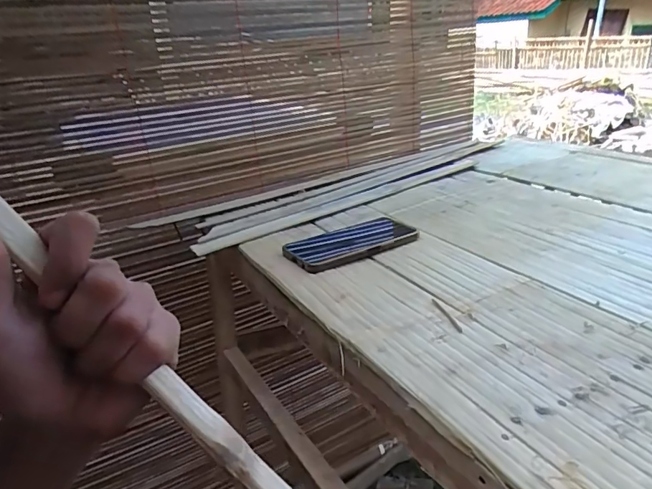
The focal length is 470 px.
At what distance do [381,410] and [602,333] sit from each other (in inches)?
7.92

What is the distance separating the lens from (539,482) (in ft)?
0.858

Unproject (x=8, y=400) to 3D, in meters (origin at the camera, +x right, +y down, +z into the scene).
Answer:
(-0.140, 0.069, 0.215)

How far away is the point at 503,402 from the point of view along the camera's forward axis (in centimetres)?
32.3

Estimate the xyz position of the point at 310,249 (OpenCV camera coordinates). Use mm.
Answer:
(-17, 7, 571)

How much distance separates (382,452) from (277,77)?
3.239 feet

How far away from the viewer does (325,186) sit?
80.7cm

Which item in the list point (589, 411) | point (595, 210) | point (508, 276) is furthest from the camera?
point (595, 210)

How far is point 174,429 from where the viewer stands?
91.2cm

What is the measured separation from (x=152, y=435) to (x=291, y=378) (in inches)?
11.81

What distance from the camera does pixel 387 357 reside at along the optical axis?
382 millimetres

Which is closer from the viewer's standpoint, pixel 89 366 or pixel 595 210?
pixel 89 366

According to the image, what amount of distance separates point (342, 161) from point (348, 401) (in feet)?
1.899

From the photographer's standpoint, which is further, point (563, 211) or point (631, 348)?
point (563, 211)

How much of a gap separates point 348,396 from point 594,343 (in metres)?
0.810

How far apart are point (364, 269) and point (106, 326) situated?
363mm

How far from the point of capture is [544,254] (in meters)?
0.533

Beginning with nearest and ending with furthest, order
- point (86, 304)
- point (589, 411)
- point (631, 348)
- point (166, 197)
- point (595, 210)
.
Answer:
point (86, 304), point (589, 411), point (631, 348), point (595, 210), point (166, 197)

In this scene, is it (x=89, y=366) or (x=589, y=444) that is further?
(x=589, y=444)

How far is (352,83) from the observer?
872 millimetres

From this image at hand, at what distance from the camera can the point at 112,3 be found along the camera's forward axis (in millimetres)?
631

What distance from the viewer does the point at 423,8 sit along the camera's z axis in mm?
870

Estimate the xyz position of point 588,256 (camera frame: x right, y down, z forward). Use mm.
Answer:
(300, 13, 518)
